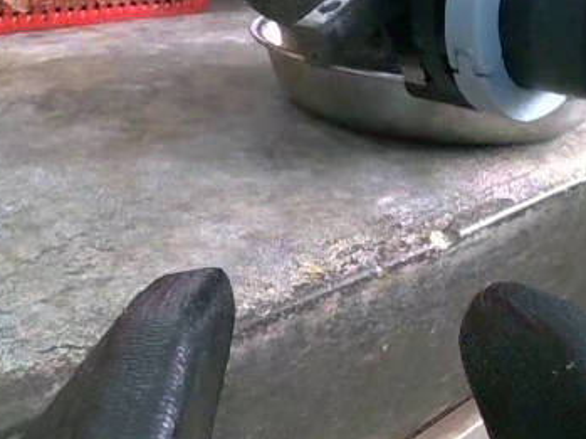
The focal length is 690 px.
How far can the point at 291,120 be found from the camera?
0.29 meters

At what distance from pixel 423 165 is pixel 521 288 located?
0.15 metres

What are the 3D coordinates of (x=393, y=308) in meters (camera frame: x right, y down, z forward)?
(0.028, 0.025, 0.192)

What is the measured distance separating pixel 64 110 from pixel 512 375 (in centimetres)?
25.3

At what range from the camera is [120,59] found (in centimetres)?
37.8

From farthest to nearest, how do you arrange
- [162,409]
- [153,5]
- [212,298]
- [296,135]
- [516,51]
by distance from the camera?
[153,5] > [296,135] > [516,51] > [212,298] > [162,409]

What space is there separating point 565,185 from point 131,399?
0.679 ft

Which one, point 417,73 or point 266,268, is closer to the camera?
point 266,268

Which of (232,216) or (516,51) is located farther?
(232,216)

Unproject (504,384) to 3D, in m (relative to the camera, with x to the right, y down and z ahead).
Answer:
(0.028, 0.022, 0.088)

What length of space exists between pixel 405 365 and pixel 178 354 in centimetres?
14.5

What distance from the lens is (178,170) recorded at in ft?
0.78

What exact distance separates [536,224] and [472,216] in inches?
1.28

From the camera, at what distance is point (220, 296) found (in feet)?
0.32

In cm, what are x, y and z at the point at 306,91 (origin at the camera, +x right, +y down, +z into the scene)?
(0.5, -5.1, 27.1)

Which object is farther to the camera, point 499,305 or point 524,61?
point 524,61

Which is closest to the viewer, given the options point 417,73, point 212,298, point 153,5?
point 212,298

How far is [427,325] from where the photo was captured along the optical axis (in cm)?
20.7

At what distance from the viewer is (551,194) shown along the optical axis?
233 mm

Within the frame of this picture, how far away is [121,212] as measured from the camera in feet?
0.67

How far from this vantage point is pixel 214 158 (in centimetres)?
24.7

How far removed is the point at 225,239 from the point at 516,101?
3.43 inches

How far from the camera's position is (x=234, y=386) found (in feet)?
0.52
